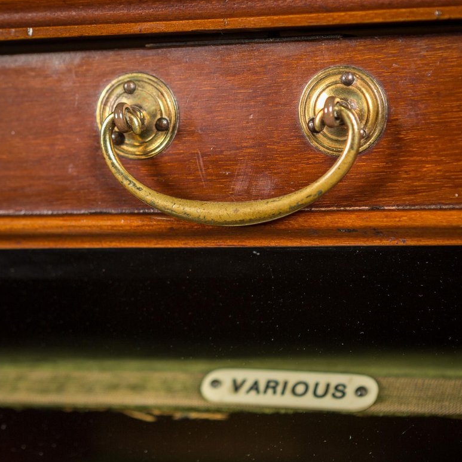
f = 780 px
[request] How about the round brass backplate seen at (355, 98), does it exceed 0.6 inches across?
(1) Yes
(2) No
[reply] 1
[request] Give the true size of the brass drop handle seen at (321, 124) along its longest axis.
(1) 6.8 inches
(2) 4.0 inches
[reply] 2
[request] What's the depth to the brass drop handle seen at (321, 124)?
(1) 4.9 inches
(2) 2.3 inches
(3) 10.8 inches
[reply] 3
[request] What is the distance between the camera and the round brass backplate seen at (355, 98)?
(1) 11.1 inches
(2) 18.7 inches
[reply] 1
